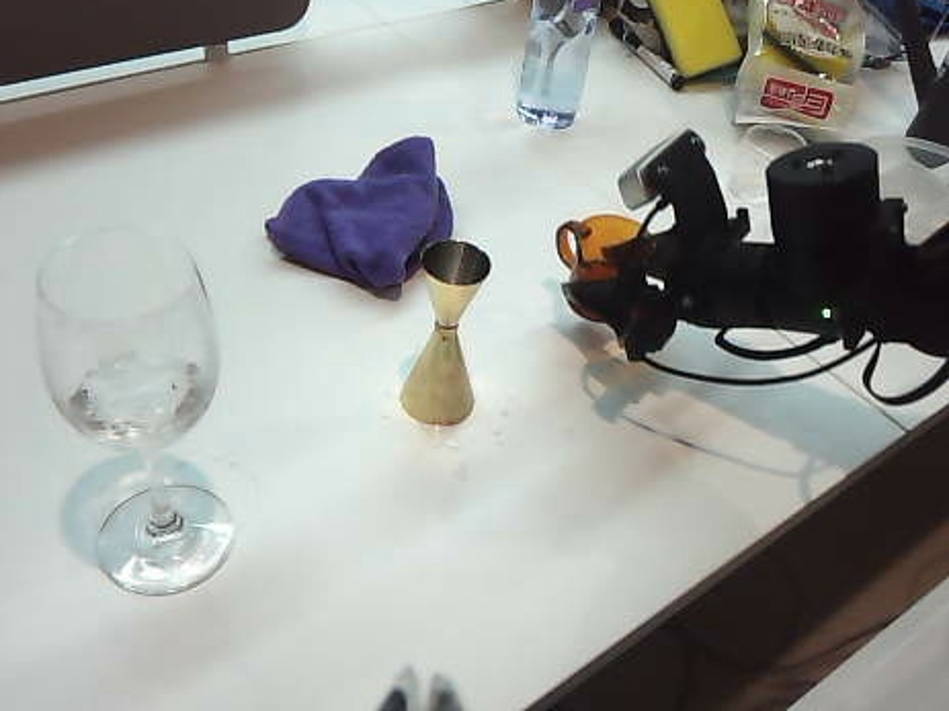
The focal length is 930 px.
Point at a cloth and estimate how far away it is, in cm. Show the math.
Pixel: (361, 228)
Endpoints: (295, 261), (446, 192)
Apparent size = √((446 - 295)² + (261 - 192)²) = 166 px
Physical size ≈ 13.7 cm
Depth = focal length · physical size / apparent size = 930 · 13.7 / 166 = 76.8 cm
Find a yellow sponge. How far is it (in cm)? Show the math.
Pixel: (685, 3)
Endpoints: (664, 36), (725, 11)
Apparent size = √((725 - 664)² + (36 - 11)²) = 66 px
Physical size ≈ 7.3 cm
Depth = focal length · physical size / apparent size = 930 · 7.3 / 66 = 102.9 cm
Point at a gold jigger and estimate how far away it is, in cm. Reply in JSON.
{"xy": [435, 396], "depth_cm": 62.9}
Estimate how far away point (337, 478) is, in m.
0.596
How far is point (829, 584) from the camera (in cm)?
143.5
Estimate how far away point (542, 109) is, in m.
0.927
